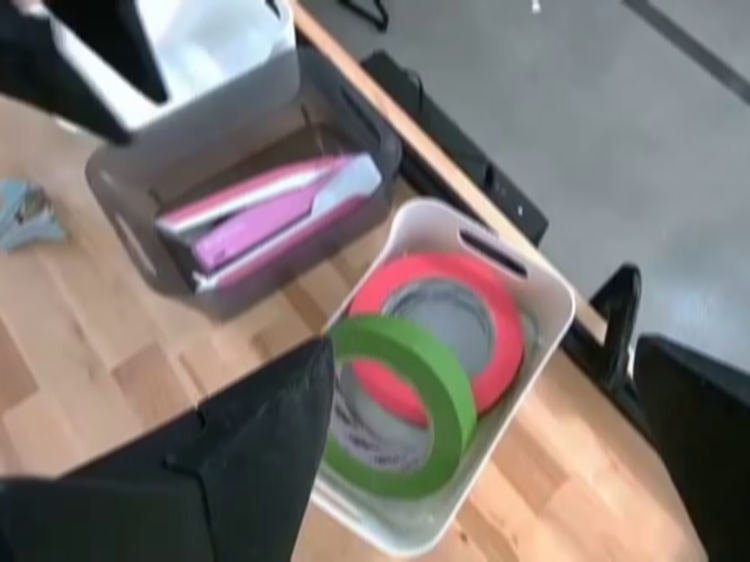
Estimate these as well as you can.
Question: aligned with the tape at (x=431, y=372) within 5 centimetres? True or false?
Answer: False.

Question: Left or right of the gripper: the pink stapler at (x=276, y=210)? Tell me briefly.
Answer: Left!

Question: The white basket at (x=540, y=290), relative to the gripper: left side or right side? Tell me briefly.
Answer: Right.

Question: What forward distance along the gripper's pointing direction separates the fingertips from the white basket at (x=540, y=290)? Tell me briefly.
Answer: About 24.6 centimetres, forward only.

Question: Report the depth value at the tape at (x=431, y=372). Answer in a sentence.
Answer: It's 30.5 centimetres away.

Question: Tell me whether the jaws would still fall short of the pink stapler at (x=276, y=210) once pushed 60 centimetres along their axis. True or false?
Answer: False.

